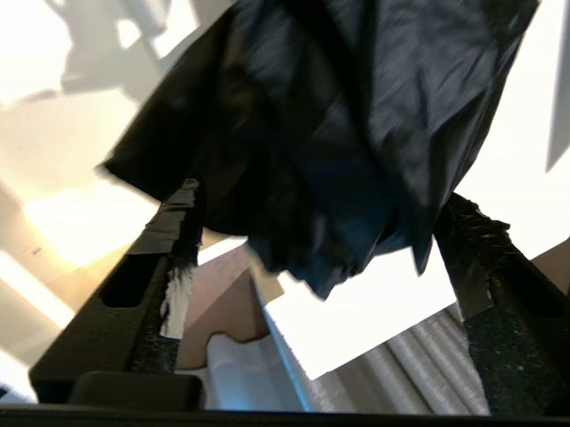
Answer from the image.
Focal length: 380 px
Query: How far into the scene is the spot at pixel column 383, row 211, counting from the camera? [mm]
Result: It's roughly 120 millimeters from the lens.
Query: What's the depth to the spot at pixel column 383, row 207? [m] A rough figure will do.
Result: About 0.12 meters.
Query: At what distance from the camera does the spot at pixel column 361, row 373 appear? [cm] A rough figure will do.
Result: It's 63 centimeters away.
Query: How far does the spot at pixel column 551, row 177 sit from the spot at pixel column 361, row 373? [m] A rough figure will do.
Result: About 0.43 meters.
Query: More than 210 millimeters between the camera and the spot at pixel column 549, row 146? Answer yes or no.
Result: Yes
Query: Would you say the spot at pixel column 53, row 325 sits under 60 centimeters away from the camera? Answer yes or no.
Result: Yes
